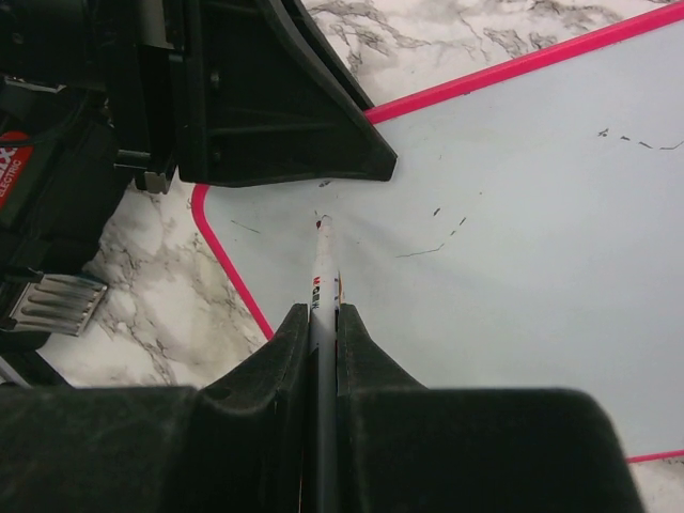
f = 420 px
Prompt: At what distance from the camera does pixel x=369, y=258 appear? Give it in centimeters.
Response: 20.9 cm.

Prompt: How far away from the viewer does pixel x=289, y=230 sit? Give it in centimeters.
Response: 20.3 cm.

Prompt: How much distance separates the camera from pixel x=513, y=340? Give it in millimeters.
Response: 237 mm.

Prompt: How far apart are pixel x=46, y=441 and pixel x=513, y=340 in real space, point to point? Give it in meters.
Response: 0.239 m.

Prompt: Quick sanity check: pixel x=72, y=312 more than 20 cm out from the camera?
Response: Yes.

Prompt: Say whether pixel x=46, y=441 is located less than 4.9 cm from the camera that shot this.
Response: Yes.

